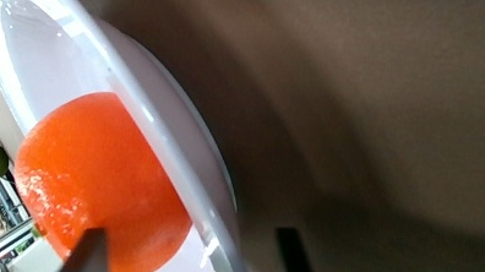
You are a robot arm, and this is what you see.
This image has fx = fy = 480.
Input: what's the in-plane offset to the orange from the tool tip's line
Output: 3.3 cm left and 2.8 cm up.
